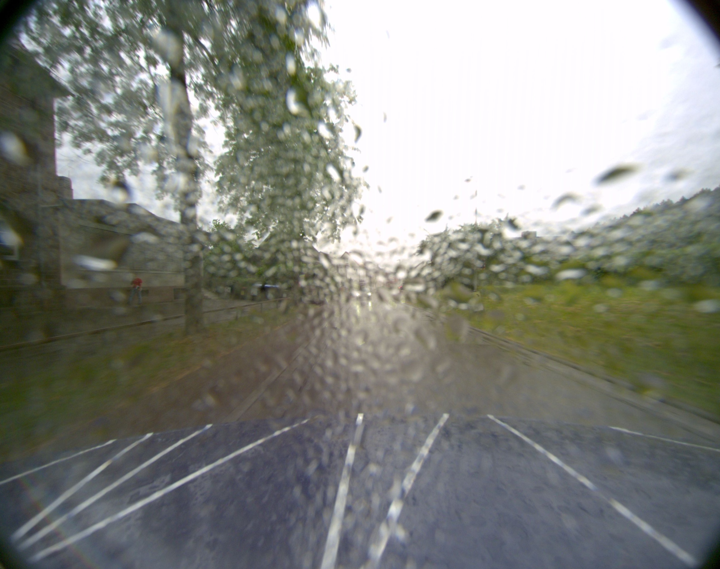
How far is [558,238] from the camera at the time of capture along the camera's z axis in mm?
32725

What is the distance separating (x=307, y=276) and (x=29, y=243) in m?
16.4

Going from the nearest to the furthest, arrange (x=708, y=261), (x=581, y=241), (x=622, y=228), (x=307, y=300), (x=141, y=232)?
(x=708, y=261) → (x=141, y=232) → (x=307, y=300) → (x=581, y=241) → (x=622, y=228)

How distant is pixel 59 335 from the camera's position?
7.53 m

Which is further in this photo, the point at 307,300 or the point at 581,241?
the point at 581,241

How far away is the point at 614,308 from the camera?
25.2 ft

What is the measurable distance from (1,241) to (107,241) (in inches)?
125

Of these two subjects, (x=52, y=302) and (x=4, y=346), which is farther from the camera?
(x=52, y=302)

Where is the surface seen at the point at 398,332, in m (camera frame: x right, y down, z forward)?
(1.31, 1.62, 9.03)

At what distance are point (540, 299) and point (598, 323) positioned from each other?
4531 millimetres

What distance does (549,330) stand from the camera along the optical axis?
7.57m

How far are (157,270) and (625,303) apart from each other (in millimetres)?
23036

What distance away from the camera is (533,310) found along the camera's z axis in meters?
9.80

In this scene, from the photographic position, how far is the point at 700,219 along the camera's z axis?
3314 centimetres

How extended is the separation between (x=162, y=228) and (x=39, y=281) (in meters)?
6.44

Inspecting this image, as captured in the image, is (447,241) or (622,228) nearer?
(447,241)

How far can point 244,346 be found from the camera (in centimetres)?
681

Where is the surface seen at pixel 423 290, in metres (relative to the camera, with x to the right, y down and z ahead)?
(6.38, 0.35, 26.15)

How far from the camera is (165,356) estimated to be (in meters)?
5.33

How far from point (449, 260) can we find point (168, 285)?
61.7ft

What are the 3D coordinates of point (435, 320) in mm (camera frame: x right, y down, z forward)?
(3705, 1648, 12656)

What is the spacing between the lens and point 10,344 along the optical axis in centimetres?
647

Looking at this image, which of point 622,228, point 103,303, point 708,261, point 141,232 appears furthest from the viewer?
point 622,228
